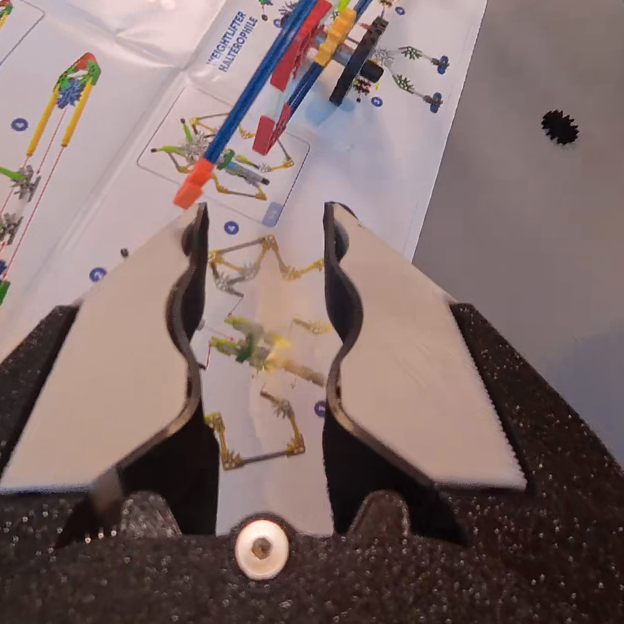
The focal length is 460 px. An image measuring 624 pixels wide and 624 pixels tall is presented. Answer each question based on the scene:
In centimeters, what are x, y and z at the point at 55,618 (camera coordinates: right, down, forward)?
(-2.6, 3.1, 4.9)

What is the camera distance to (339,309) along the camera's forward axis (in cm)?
11.0

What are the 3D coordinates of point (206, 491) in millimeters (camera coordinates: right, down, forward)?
(-41, 65, 177)

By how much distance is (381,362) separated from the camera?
0.277ft

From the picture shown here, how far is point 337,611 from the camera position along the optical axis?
52 millimetres

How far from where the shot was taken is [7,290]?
171 mm

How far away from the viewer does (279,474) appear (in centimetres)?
18.8

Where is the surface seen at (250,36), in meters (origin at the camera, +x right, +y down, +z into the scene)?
(-0.035, -0.153, 0.235)

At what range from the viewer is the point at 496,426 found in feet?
0.249

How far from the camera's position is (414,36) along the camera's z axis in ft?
0.889

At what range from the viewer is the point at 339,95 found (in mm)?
220

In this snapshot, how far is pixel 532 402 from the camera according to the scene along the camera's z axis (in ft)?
0.263
